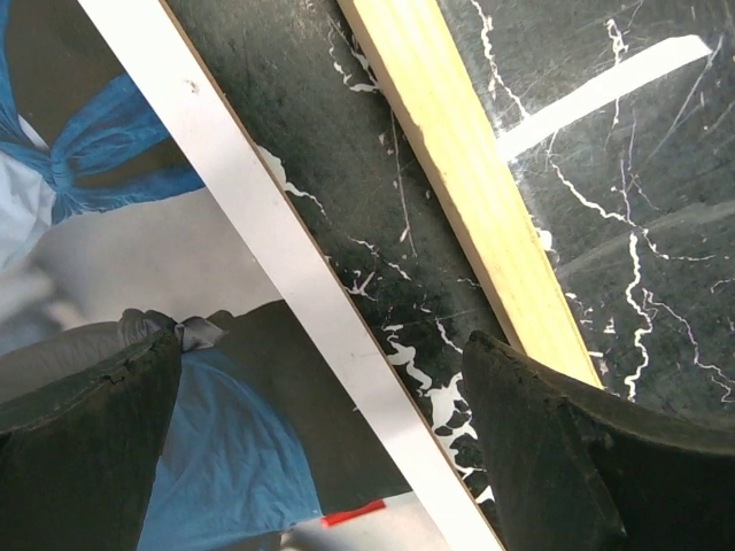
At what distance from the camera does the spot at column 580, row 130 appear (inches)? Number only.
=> 5.6
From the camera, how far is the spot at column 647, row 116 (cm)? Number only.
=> 14.5
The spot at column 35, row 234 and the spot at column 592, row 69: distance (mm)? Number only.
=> 157
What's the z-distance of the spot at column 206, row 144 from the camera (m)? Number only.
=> 0.125
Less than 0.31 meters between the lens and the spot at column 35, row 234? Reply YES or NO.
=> YES.
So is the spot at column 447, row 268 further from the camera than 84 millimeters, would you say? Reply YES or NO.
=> YES.
